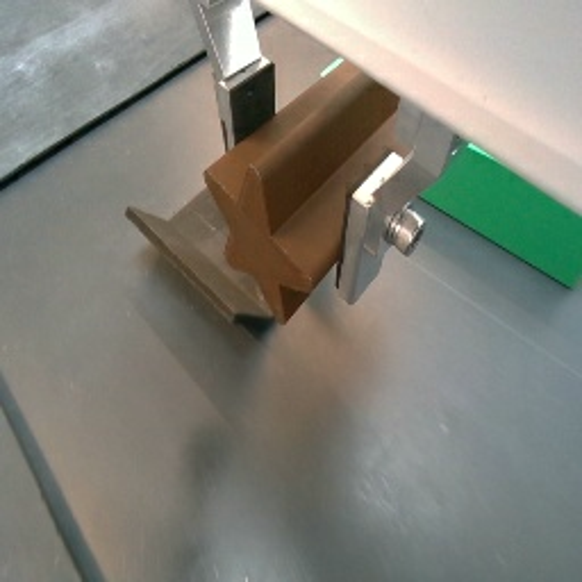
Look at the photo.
**Question:** Report the depth value at pixel [458, 285]. (in m) A rough figure will do.
**Answer:** about 0.25 meters

**Question:** How far away does pixel [344, 246] sit from the point where this was shot (m)? A rough figure will do.
**Answer:** about 0.12 meters

**Question:** How far is pixel [458, 285] from pixel [533, 494] (m)? A rough figure will do.
**Answer:** about 0.11 meters

**Question:** Where along the depth axis is pixel [246, 408], counting from the camera (m)? A rough figure will do.
**Answer:** about 0.22 meters

**Question:** quick check: pixel [330, 360] or pixel [494, 508] closer to cam?
**Answer:** pixel [494, 508]

